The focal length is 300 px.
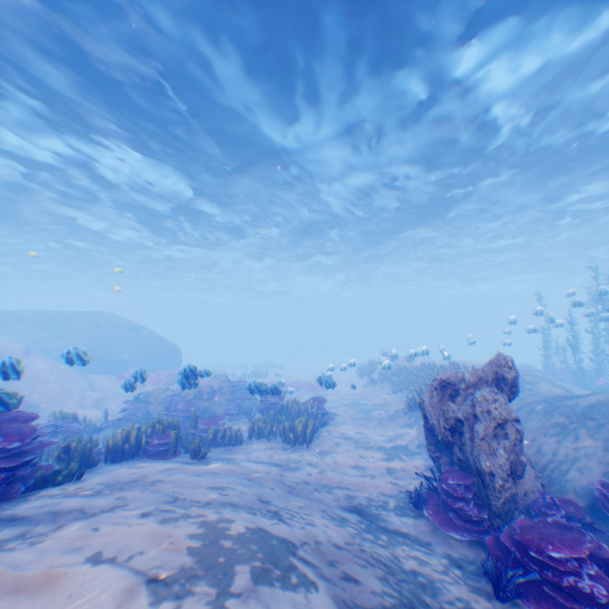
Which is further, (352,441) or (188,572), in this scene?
(352,441)

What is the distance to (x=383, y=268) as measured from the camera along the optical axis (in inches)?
1550

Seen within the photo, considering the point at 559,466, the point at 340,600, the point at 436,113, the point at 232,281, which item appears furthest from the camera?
the point at 232,281

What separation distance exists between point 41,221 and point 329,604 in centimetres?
2970

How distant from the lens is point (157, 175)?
1694 centimetres

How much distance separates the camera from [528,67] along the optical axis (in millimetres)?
10617

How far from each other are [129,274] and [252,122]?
112ft

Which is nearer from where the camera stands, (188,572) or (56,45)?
(188,572)

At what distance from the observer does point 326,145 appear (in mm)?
14602

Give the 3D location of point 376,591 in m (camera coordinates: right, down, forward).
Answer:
(0.68, 2.73, 2.89)

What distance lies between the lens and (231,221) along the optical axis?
23375mm

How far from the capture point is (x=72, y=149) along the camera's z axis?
14.6 meters

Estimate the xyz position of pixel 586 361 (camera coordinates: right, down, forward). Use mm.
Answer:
(41666, 8361, 44969)

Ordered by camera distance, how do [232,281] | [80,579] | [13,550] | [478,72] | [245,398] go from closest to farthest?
[80,579] → [13,550] → [478,72] → [245,398] → [232,281]

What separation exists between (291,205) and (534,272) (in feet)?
132

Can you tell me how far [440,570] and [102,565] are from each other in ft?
13.3

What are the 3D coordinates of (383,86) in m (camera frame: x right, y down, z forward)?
(2.95, -8.10, 11.30)

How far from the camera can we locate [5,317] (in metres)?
26.4

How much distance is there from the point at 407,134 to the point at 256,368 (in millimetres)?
32396

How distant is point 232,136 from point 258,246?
15.9m

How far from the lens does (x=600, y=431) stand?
5.98 meters

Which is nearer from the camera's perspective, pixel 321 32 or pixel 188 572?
pixel 188 572

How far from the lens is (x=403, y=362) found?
68.0 ft
